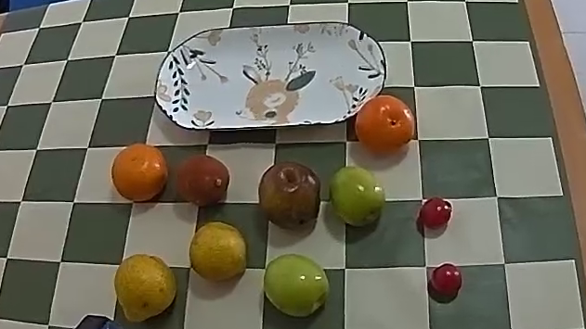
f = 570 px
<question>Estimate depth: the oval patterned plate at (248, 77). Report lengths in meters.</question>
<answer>I'd estimate 0.681 m.</answer>
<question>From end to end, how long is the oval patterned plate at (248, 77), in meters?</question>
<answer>Roughly 0.275 m.</answer>
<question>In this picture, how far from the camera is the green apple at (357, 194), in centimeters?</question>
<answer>I'd estimate 55.4 cm.</answer>
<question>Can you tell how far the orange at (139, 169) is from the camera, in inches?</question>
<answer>That's 22.6 in.</answer>
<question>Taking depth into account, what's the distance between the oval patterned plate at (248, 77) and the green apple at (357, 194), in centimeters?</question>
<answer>roughly 22.7 cm</answer>
